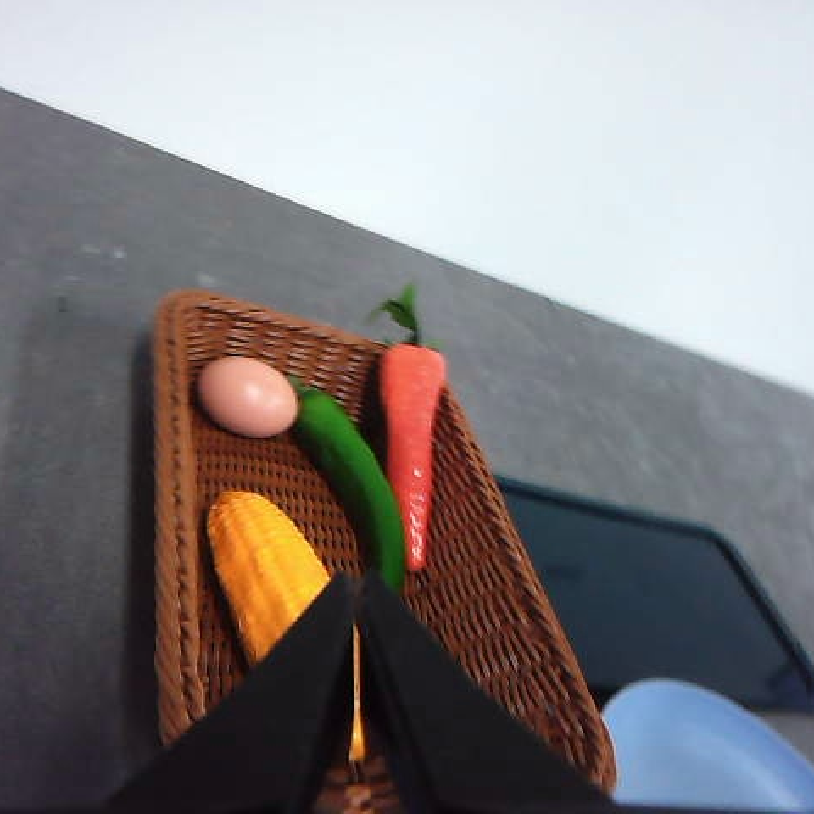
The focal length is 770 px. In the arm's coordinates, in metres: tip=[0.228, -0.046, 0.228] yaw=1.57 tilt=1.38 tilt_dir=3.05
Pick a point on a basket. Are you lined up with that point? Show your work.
Basket: at (183, 509)
Spot straight below the gripper: below the picture
Gap right in the picture ≈ -0.018 m
Gap up in the picture ≈ 0.158 m
Picture right, in the arm's axes = (cos(yaw), sin(yaw)) = (cos(1.57), sin(1.57)) = (0.001, 1.000)
Picture up, in the arm's axes = (-sin(yaw), cos(yaw)) = (-1.000, 0.001)
Move = gap right · picture right + gap up · picture up = -0.018 · (0.001, 1.000) + 0.158 · (-1.000, 0.001) = (-0.158, -0.018) m
Goal = tip + move = (0.228, -0.046) + (-0.158, -0.018) = (0.070, -0.064) m
Distance to move = √((-0.158)² + (-0.018)²) = 0.159 m
Lined up (within 0.02 m)? 0.159 ≥ 0.02, so no
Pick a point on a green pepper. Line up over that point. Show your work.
Green pepper: at (353, 479)
Spot straight below the gripper: below the picture
Gap right in the picture ≈ 0.070 m
Gap up in the picture ≈ 0.254 m
Picture right, in the arm's axes = (cos(yaw), sin(yaw)) = (cos(1.57), sin(1.57)) = (0.001, 1.000)
Picture up, in the arm's axes = (-sin(yaw), cos(yaw)) = (-1.000, 0.001)
Move = gap right · picture right + gap up · picture up = 0.070 · (0.001, 1.000) + 0.254 · (-1.000, 0.001) = (-0.254, 0.070) m
Goal = tip + move = (0.228, -0.046) + (-0.254, 0.070) = (-0.026, 0.024) m
Distance to move = √((-0.254)² + 0.070²) = 0.263 m
Lined up before moving (within 0.02 m)? 0.263 ≥ 0.02, so no
